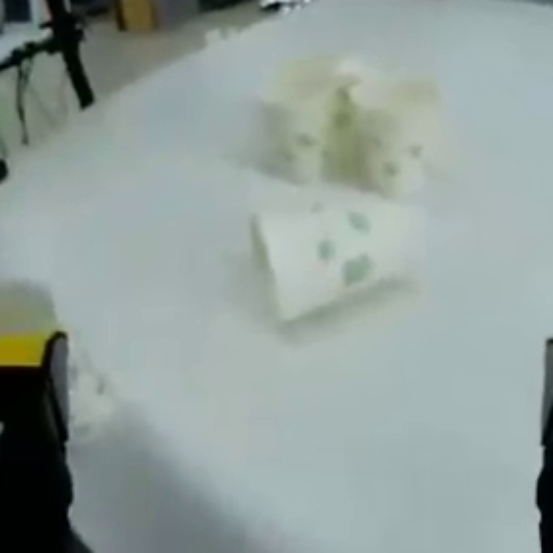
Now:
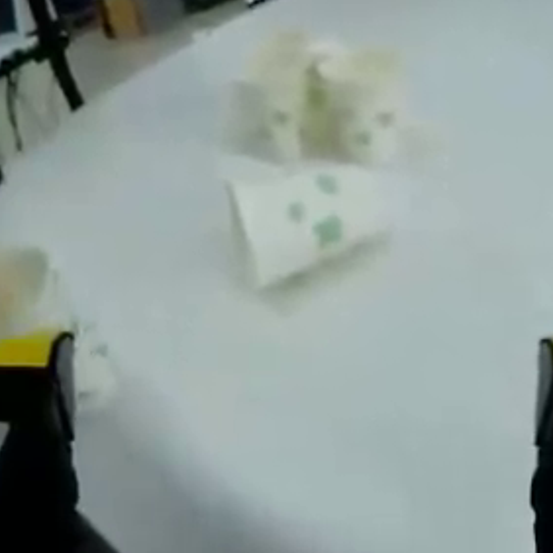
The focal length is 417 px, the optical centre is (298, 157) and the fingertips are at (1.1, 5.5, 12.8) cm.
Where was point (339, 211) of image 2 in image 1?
[369, 250]
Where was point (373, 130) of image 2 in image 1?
[401, 161]
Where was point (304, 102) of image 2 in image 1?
[329, 125]
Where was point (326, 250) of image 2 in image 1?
[352, 286]
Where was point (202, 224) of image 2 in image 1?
[217, 246]
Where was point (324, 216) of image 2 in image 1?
[354, 255]
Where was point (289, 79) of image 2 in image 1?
[316, 103]
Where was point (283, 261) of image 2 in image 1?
[307, 297]
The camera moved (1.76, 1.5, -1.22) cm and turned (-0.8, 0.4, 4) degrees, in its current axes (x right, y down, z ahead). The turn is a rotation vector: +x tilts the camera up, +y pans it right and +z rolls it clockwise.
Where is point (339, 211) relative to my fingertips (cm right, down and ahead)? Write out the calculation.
Match in image 1: (369, 250)
Lens distortion: small
Corrected for the turn = (369, 250) rotated by (0.8, -0.4, -4) degrees = (372, 239)
Parallax in x = 372 - 339 = 33 px
Pixels from centre = 372 - 298 = 74 px
Depth = (focal length * move right - pixels from centre * move ahead) / parallax = (417 * 1.76 - 74 * (-1.22)) / 33 = (733.92 - (-90.28)) / 33 = 824.2 / 33 = 25.0 cm
Right of the camera = (x - centre x) * depth / focal length = (339 - 298) * 25.0 / 417 = 2.5 cm
Down from the camera = (y - centre y) * depth / focal length = (211 - 157) * 25.0 / 417 = 3.2 cm
Offset = (right, down, depth) - fingertips = (2.5, 3.2, 25.0) - (1.1, 5.5, 12.8) = (1.4, -2.3, 12.2) cm
Would the fingertips close on that exact spot? no
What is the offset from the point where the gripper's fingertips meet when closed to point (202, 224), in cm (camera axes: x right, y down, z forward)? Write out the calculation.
Match in image 1: (217, 246)
Lens distortion: small
Corrected for the turn = (217, 246) rotated by (0.8, -0.4, -4) degrees = (220, 246)
Parallax in y = 246 - 224 = 22 px
Pixels from centre = 246 - 157 = 89 px
Depth = (focal length * move down - pixels from centre * move ahead) / parallax = (417 * 1.5 - 89 * (-1.22)) / 22 = (625.5 - (-108.58)) / 22 = 734.08 / 22 = 33.4 cm
Right of the camera ≈ -7.9 cm
Down from the camera ≈ 5.5 cm
Offset = (right, down, depth) - fingertips = (-7.9, 5.5, 33.4) - (1.1, 5.5, 12.8) = (-9.0, 0.0, 20.6) cm
Would the fingertips close on that exact spot? no
